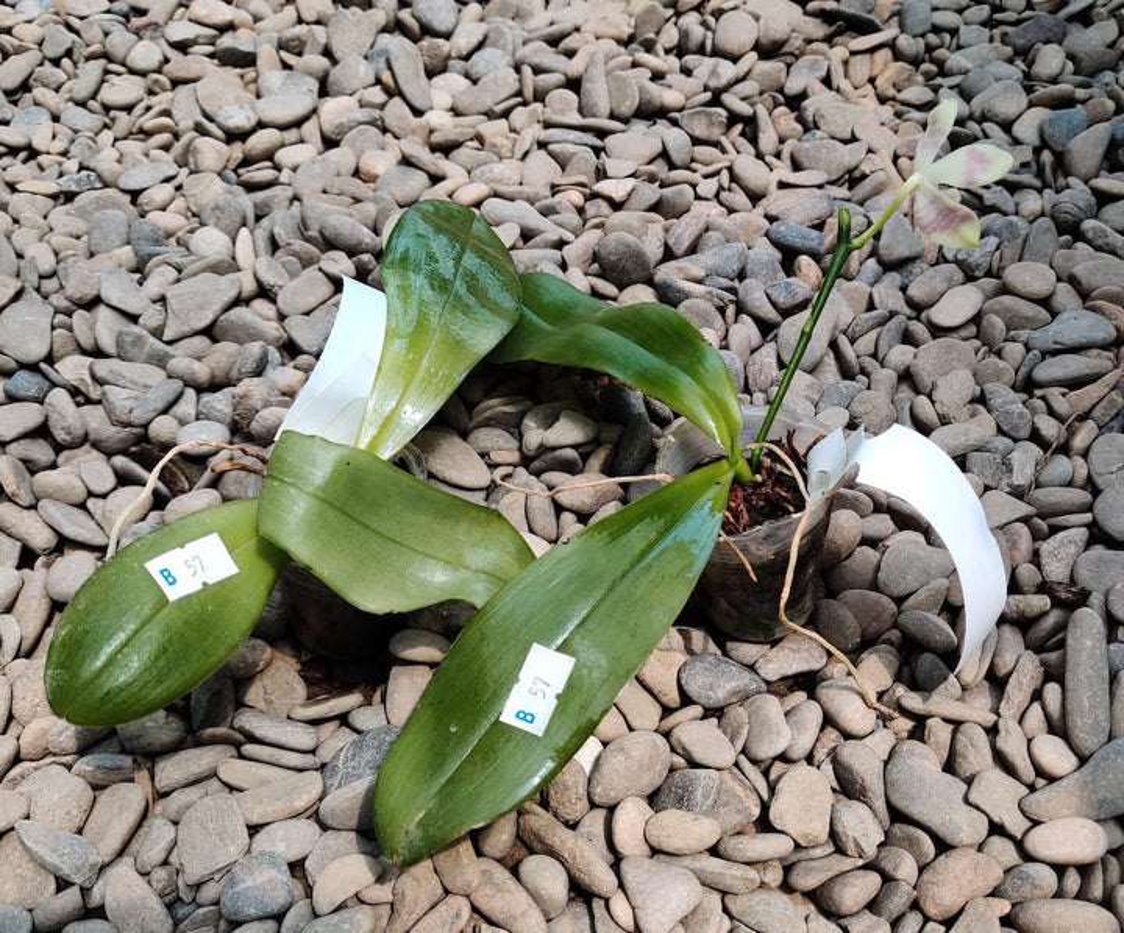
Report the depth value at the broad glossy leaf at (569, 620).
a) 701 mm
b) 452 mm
a

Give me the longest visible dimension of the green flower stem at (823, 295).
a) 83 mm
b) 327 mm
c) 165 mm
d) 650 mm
c

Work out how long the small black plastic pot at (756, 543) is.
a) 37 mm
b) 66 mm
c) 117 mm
c

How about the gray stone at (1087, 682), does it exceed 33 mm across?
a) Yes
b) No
b

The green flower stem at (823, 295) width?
5 mm

